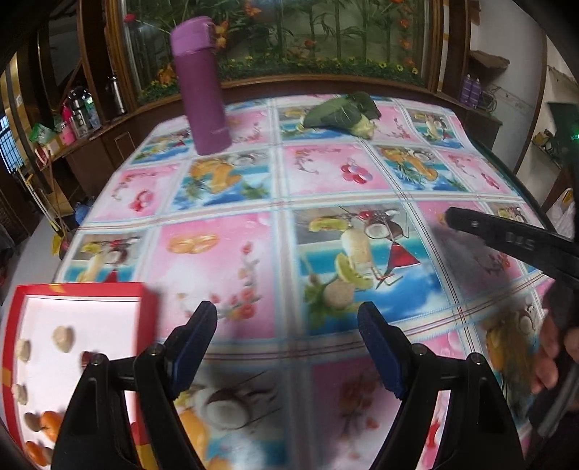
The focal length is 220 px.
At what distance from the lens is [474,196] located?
23.8cm

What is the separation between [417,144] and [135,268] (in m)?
0.471

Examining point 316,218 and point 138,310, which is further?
point 316,218

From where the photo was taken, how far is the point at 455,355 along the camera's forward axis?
0.398 ft

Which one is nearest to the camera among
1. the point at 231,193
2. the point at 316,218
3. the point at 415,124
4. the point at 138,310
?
the point at 138,310

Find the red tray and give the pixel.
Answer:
(77, 287)

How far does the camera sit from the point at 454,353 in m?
0.123

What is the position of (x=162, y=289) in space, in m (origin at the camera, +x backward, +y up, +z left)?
(-0.175, -0.040, 0.112)

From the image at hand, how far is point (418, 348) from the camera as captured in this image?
70 millimetres

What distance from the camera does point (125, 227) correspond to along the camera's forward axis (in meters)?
0.229

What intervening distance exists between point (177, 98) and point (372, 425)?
1.363m

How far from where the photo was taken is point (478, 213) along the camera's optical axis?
12.3 cm

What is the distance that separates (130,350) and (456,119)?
0.738m

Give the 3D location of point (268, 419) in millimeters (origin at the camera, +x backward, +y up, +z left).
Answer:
(-110, -112, 12)

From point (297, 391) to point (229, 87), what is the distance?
1.232 m

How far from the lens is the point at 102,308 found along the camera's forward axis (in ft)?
0.496

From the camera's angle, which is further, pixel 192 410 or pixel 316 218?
pixel 316 218

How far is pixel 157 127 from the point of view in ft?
1.422
